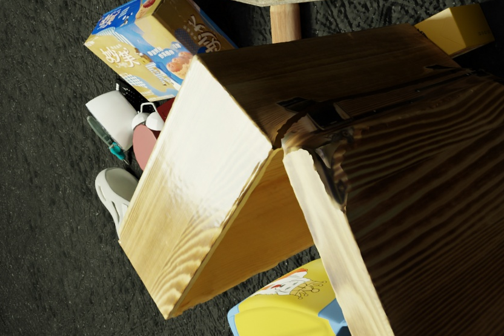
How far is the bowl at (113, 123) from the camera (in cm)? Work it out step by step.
Opposite edges: (90, 100), (130, 147)
Physical size across the view ≈ 11.6 cm
Size in the image = √((130 - 90)² + (147 - 100)²) = 62 px
Focal length ≈ 560 px
Distance = focal length · physical size / size in the image = 560 · 11.6 / 62 = 104.8 cm
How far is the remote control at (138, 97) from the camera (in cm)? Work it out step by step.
Opposite edges: (115, 83), (155, 110)
Physical size across the view ≈ 9.3 cm
Size in the image = √((155 - 115)² + (110 - 83)²) = 48 px
Distance = focal length · physical size / size in the image = 560 · 9.3 / 48 = 108.5 cm
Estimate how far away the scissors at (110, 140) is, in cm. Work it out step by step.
Opposite edges: (87, 116), (128, 163)
Physical size across the view ≈ 12.2 cm
Size in the image = √((128 - 87)² + (163 - 116)²) = 62 px
Distance = focal length · physical size / size in the image = 560 · 12.2 / 62 = 110.2 cm
